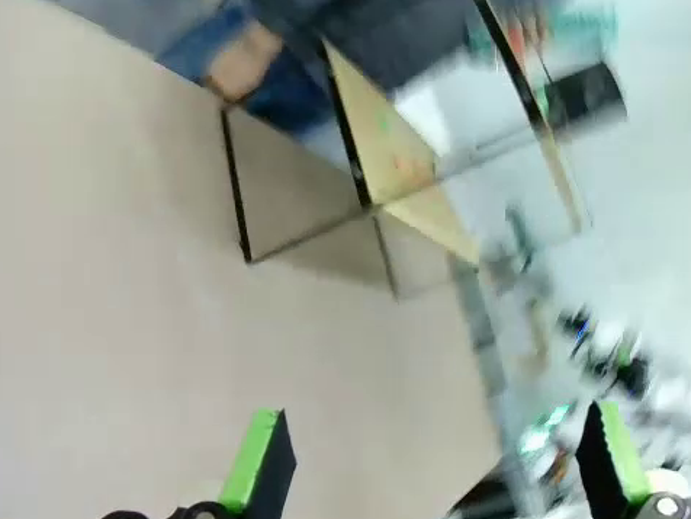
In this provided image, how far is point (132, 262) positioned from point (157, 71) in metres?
0.24

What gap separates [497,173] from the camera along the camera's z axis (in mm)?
3606

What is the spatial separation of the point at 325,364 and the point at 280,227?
180 millimetres

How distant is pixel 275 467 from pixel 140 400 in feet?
0.95

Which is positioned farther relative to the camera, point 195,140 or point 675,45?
point 675,45

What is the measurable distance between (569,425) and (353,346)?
184.2cm

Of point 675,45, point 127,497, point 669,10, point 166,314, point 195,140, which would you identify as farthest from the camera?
point 675,45

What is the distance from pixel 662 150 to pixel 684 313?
116.1 cm

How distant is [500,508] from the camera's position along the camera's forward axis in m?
2.12

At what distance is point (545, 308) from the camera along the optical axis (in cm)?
283.8

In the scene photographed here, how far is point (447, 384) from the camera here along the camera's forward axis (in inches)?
39.31

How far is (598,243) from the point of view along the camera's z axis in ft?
11.18

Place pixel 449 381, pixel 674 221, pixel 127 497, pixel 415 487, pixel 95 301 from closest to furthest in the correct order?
pixel 127 497
pixel 95 301
pixel 415 487
pixel 449 381
pixel 674 221

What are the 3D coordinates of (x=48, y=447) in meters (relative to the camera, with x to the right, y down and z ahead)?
(-0.196, 0.120, 0.291)

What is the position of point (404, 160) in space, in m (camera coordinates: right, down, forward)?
(0.072, -0.122, 0.638)

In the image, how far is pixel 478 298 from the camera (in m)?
1.99

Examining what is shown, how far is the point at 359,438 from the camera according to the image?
640 millimetres

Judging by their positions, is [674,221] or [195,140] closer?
[195,140]

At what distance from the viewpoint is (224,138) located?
0.61m

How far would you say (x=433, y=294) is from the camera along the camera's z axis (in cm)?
111.1

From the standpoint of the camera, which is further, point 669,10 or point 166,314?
point 669,10

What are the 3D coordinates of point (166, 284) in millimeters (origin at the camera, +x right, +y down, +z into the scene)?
(-160, 21, 451)

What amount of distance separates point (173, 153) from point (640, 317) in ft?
11.50
